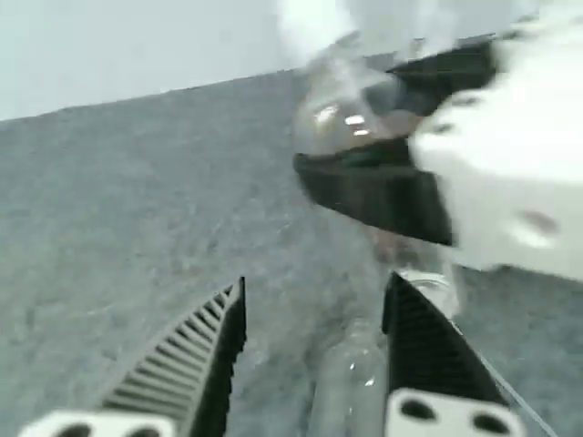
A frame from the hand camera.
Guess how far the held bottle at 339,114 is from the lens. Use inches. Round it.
Around 6 inches.
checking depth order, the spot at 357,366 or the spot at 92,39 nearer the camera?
The spot at 357,366 is closest.
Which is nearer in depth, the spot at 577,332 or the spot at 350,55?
The nearer one is the spot at 350,55.
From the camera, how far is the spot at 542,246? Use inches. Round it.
Looks like 3 inches.
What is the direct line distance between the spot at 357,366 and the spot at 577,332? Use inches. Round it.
My estimate is 5 inches.
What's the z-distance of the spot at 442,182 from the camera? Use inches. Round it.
Looks like 4 inches.
